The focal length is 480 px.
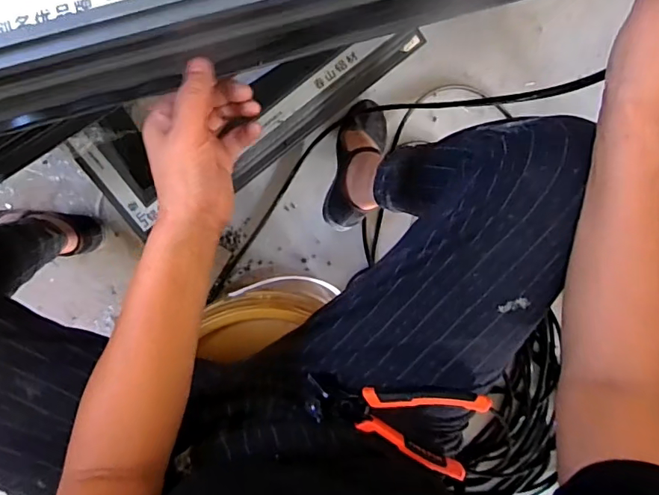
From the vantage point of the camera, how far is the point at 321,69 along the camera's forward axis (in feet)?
2.192

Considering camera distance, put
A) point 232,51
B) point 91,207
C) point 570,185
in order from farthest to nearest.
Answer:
point 91,207
point 570,185
point 232,51

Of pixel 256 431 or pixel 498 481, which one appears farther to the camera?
pixel 498 481

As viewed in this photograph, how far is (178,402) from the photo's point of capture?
1.283ft

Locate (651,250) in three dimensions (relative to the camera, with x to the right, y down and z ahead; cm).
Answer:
(24.5, 0.2, 37.9)

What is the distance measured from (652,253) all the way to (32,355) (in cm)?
54.9

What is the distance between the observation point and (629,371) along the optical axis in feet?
1.266

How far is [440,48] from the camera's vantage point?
92.6 centimetres

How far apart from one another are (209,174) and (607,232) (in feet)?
1.016

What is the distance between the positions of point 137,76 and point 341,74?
37.8 cm

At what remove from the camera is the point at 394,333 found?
1.534ft

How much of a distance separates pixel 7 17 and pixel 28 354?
12.29 inches

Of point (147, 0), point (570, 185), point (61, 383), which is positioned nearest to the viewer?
point (147, 0)

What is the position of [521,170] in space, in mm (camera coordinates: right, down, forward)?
(166, -67, 425)

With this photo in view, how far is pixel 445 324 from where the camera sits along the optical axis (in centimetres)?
44.9

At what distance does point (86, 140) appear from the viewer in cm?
66.2

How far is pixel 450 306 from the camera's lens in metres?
0.447

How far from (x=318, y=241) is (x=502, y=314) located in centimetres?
54.3

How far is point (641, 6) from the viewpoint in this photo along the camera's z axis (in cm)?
35.5

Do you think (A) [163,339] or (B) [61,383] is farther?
(B) [61,383]

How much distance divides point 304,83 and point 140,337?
0.447m

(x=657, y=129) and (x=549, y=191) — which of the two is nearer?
(x=657, y=129)

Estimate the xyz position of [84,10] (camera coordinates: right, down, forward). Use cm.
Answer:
(-14.8, -14.3, 28.3)
